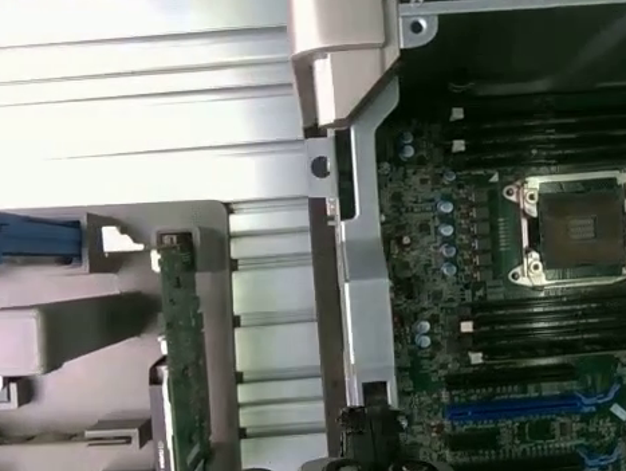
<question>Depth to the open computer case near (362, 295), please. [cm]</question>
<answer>20.1 cm</answer>
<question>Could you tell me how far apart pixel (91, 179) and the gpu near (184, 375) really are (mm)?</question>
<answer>162 mm</answer>
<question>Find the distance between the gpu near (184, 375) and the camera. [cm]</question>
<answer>30.8 cm</answer>
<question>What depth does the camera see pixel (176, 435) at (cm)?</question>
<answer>28.9 cm</answer>
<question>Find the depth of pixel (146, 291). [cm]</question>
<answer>36.8 cm</answer>
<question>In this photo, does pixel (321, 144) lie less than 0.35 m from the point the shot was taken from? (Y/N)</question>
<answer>Y</answer>
